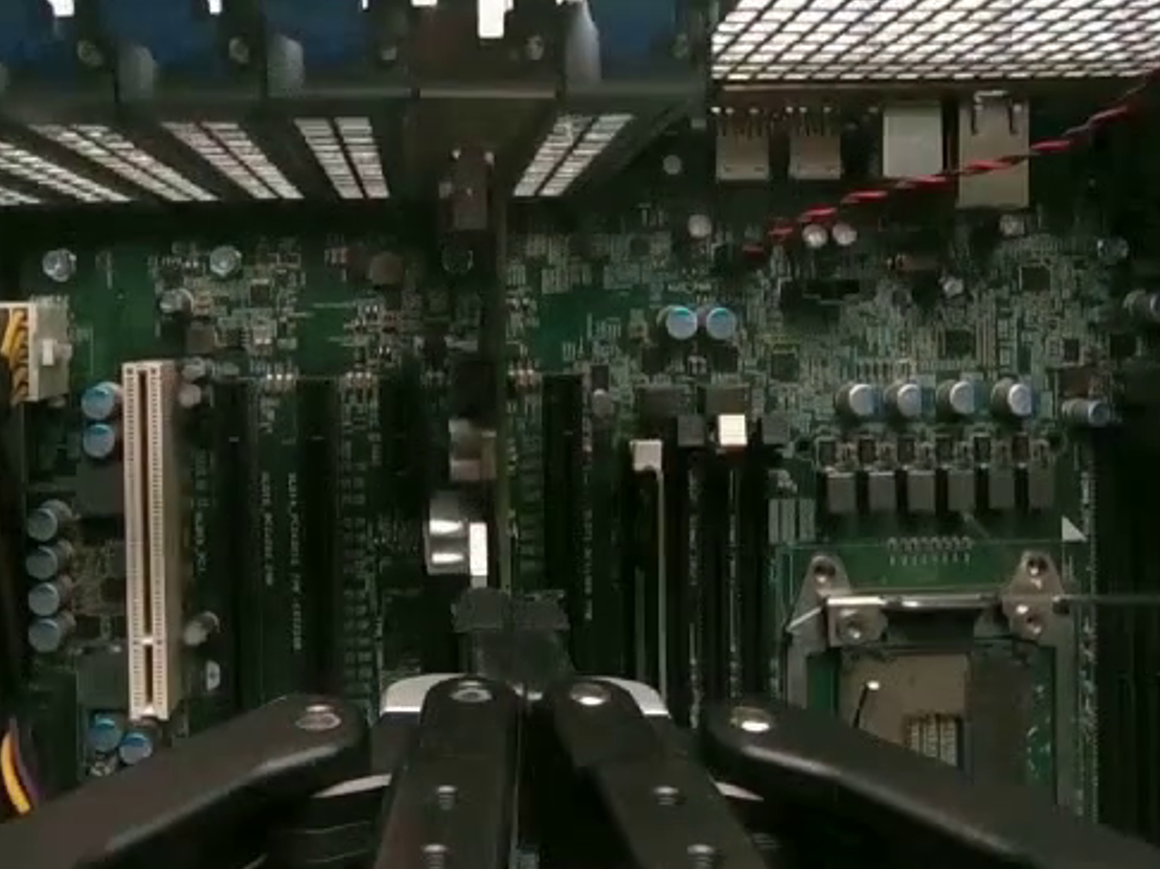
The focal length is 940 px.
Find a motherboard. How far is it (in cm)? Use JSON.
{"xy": [779, 459], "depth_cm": 22.8}
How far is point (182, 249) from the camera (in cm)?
23.7
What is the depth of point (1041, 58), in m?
0.192
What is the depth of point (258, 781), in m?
0.090
